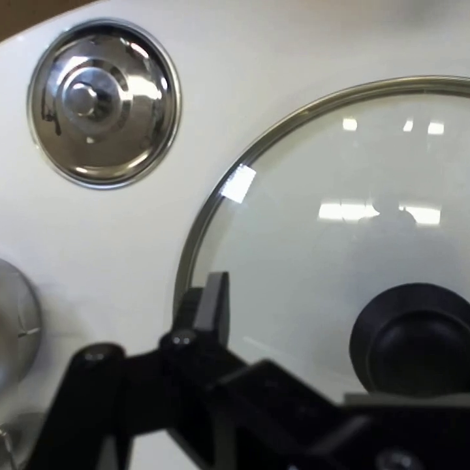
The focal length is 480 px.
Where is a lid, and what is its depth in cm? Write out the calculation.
Location: (103, 106)
Edge pixels: (60, 36), (149, 170)
Span in the image = sqrt((149 - 60)^2 + (170 - 36)^2) = 161 px
Physical span: about 9.1 cm
Distance from the camera = focal length * physical span / span in the image = 480 * 9.1 / 161 = 27.1 cm
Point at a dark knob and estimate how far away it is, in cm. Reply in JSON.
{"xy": [420, 341], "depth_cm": 19.2}
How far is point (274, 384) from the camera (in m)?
0.093
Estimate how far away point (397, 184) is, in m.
0.245
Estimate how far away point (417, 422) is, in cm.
9.2
